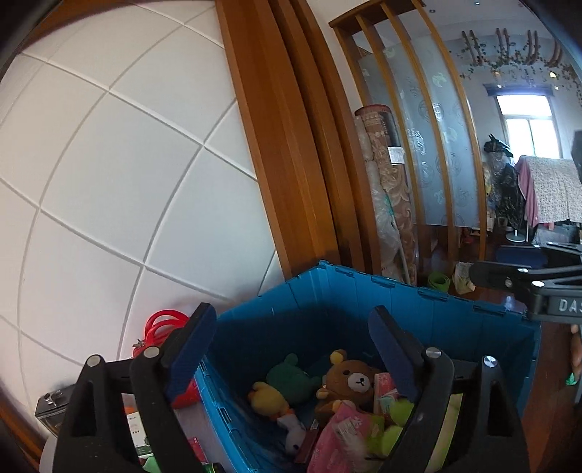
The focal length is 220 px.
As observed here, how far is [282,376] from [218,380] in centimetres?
21.5

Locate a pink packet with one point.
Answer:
[338, 436]

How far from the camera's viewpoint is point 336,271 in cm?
55.0

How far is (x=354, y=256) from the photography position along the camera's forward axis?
2.874ft

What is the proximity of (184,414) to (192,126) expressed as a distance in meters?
0.888

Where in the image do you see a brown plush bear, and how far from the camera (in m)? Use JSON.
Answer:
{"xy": [351, 382], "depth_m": 0.369}

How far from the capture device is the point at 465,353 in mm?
280

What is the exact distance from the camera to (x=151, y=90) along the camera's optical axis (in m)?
0.484

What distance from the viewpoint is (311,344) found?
601 millimetres

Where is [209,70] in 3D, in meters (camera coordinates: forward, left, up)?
(0.580, 0.284, 0.619)

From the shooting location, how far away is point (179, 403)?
46.4 centimetres

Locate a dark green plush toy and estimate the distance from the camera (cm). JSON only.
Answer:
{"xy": [291, 378], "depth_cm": 48.2}

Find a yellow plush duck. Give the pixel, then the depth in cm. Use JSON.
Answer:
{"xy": [267, 398], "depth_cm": 42.5}

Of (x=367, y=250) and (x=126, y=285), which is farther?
(x=367, y=250)

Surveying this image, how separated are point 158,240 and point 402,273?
1.112m

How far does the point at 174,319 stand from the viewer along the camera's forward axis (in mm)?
555

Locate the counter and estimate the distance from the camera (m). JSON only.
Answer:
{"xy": [189, 418], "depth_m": 0.457}

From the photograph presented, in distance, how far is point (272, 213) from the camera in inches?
27.55

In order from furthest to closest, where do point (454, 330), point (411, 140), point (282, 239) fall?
1. point (411, 140)
2. point (282, 239)
3. point (454, 330)

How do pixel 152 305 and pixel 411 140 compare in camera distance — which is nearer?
pixel 152 305

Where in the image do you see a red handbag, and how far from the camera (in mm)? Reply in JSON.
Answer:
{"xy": [160, 327], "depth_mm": 526}

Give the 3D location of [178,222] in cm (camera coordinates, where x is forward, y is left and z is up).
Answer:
(59.9, 32.6, 6.5)

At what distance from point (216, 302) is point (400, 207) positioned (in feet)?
3.071
